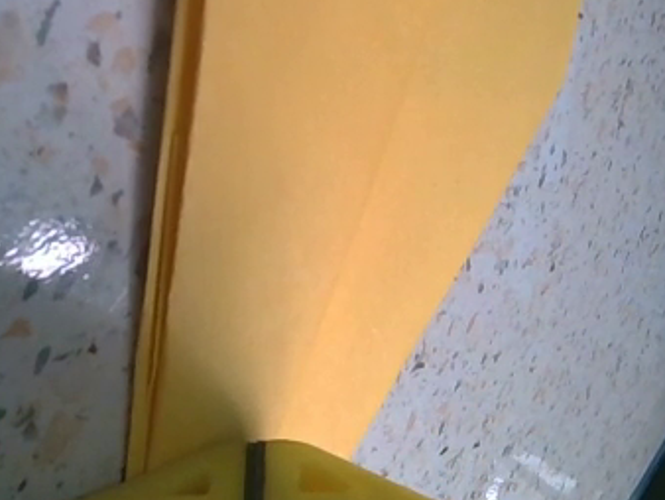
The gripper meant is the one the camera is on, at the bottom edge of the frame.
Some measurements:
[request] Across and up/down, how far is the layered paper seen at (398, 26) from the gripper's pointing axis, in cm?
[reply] Aligning the claw with the layered paper seen at (398, 26) in the gripper's frame takes 1.7cm right and 4.9cm up.
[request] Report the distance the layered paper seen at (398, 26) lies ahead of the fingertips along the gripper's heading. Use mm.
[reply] The along-axis distance from the fingertips to the layered paper seen at (398, 26) works out to 26mm.
